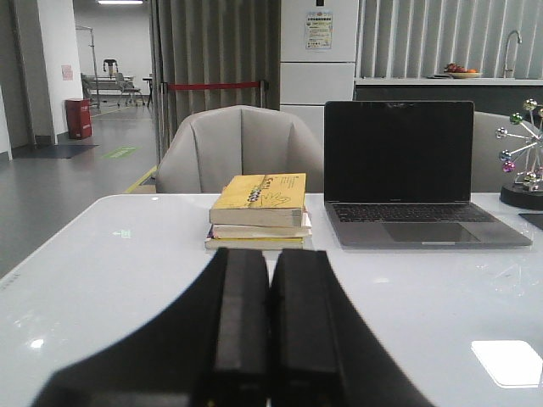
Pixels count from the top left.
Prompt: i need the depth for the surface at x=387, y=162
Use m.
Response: around 0.837 m

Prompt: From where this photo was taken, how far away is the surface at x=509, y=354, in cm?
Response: around 41.5 cm

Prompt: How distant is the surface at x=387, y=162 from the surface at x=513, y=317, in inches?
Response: around 16.3 in

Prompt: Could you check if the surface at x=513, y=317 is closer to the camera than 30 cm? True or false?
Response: false

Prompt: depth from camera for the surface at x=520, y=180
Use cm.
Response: around 87.9 cm

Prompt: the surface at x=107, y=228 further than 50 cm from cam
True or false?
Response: true

